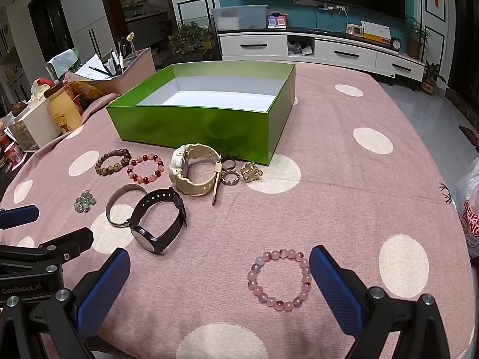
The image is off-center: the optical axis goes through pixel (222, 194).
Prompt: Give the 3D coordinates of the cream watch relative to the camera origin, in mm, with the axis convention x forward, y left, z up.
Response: (265, 39, 44)

